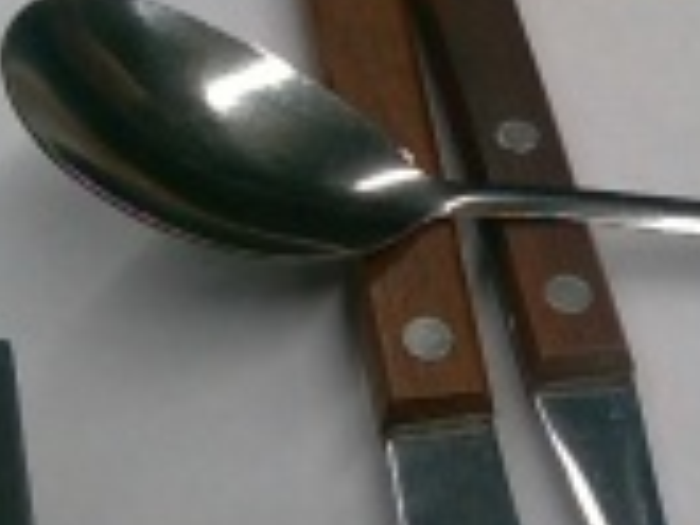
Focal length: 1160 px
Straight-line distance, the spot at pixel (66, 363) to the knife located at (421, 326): 4.4 cm.
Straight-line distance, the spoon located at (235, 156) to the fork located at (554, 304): 4.1 cm.
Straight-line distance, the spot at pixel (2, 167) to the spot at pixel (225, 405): 5.0 cm.
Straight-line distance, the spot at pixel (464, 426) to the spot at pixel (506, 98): 5.1 cm.
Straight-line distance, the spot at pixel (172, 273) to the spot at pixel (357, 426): 3.3 cm.
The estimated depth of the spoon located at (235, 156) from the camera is 13.5 cm.
